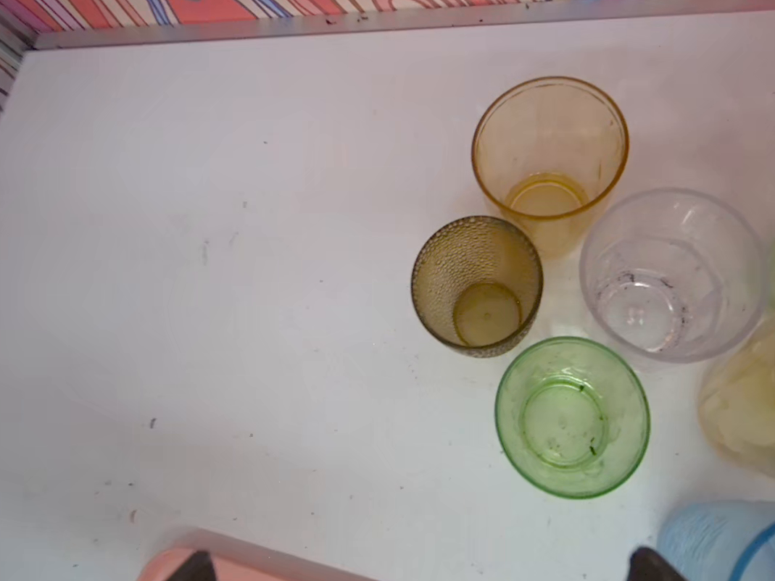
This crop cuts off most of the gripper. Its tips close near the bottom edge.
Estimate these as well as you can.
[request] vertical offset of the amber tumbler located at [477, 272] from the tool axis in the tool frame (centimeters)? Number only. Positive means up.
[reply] -4.7
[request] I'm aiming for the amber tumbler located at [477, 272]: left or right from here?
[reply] right
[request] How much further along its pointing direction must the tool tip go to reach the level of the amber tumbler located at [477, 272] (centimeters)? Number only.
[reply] 24.3
